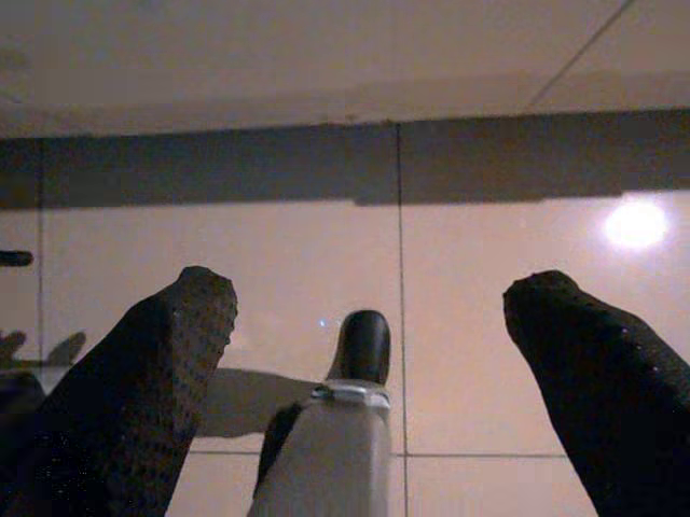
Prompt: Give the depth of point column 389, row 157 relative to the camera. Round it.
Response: 25 in.

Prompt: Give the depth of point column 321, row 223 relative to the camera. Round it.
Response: 26 in.

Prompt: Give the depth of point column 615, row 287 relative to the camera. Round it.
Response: 24 in.

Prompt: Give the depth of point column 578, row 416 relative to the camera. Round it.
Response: 3 in.

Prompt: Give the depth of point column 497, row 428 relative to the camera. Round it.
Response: 24 in.

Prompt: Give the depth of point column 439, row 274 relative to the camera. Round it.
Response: 25 in.

